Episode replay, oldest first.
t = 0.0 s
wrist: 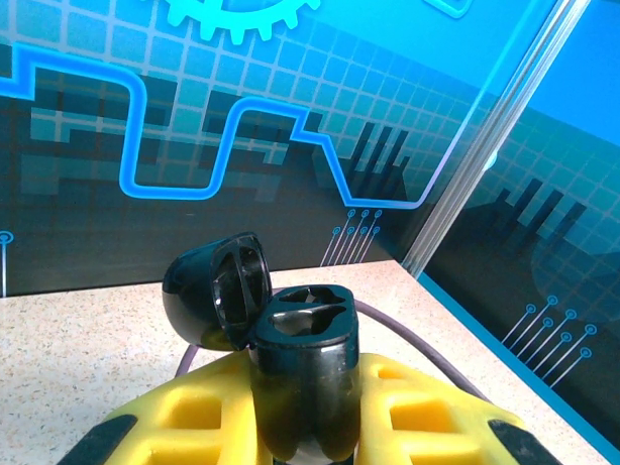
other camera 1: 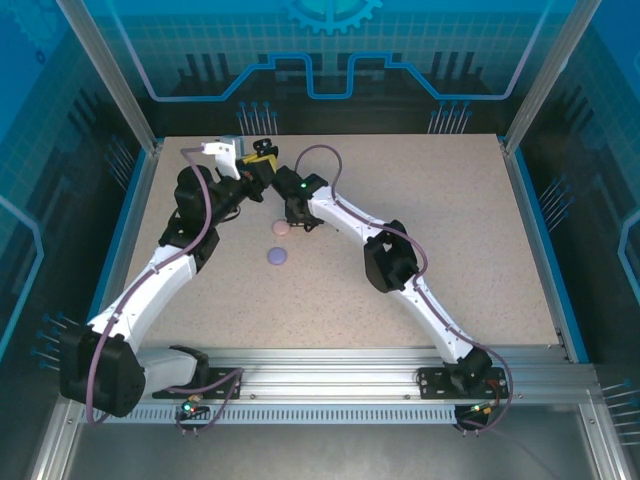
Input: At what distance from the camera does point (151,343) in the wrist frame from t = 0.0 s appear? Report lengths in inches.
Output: about 19.2 in
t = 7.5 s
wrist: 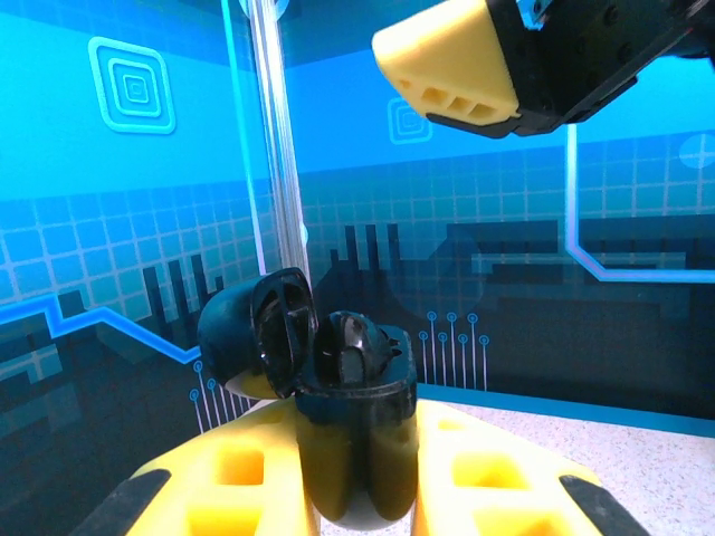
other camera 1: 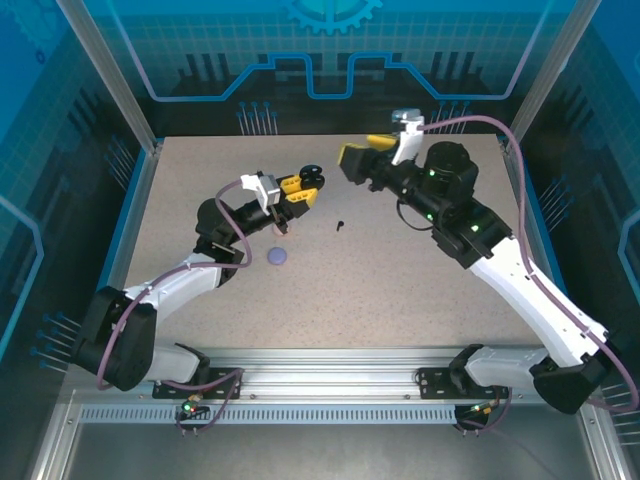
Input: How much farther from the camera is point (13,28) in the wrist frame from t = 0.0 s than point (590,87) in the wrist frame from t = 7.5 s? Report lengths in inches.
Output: 6.7 in
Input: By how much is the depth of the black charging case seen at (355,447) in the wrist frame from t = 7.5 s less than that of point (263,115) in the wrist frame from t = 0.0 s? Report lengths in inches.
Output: 17.5 in
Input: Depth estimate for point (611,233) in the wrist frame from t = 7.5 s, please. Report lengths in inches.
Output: about 24.9 in
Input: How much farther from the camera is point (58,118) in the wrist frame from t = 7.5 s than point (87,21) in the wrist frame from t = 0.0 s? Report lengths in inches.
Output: 5.3 in
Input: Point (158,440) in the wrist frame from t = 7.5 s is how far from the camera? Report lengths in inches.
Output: about 24.0 in
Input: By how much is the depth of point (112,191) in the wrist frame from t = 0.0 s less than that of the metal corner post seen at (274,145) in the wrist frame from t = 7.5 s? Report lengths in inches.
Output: 13.6 in
